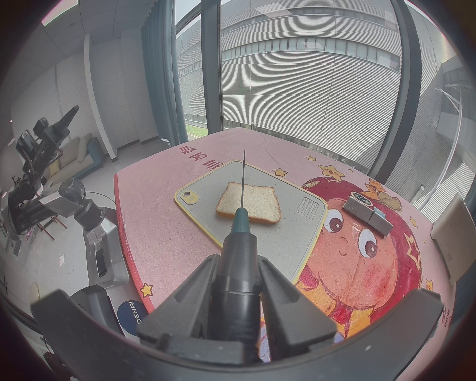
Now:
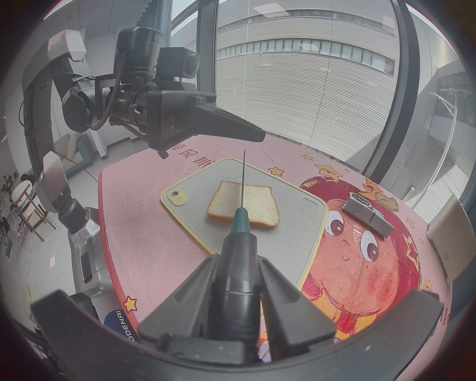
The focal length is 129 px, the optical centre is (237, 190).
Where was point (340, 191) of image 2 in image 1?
[342, 191]
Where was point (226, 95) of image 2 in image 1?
[233, 96]
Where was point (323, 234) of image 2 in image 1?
[321, 231]
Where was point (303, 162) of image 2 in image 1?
[306, 163]
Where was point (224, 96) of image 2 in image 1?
[231, 97]
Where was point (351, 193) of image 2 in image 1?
[352, 193]
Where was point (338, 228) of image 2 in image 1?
[337, 226]
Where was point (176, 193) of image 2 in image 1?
[188, 193]
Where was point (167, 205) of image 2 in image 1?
[180, 204]
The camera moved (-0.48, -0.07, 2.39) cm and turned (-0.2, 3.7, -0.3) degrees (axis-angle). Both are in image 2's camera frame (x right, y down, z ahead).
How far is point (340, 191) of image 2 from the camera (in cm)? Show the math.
In image 1: (342, 191)
Lens distortion: too large to triangulate
Depth by eye ≈ 25.2 cm
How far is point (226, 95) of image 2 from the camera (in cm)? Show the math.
In image 1: (233, 96)
Lens distortion: too large to triangulate
Depth by eye ≈ 95.8 cm
